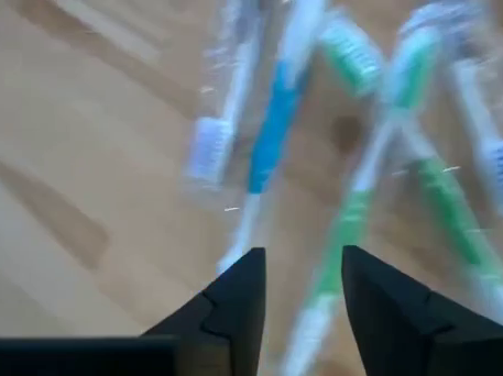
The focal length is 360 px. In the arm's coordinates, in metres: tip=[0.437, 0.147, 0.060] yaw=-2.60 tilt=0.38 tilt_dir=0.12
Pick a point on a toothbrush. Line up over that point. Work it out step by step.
Toothbrush: at (306, 15)
Spot straight below the gripper: (340, 216)
Offset right in the image ≈ -0.017 m
Offset up in the image ≈ 0.084 m
Image right, in the arm's axes = (cos(yaw), sin(yaw)) = (cos(-2.60), sin(-2.60)) = (-0.857, -0.516)
Image up, in the arm's axes = (-sin(yaw), cos(yaw)) = (0.516, -0.857)
Move = offset right × image right + offset up × image up = -0.017 × (-0.857, -0.516) + 0.084 × (0.516, -0.857) = (0.058, -0.063) m
Target = tip + move = (0.437, 0.147) + (0.058, -0.063) = (0.495, 0.084) m
Length of the move = √(0.058² + (-0.063)²) = 0.086 m
Lined up already (within 0.02 m)? 0.086 ≥ 0.02, so no
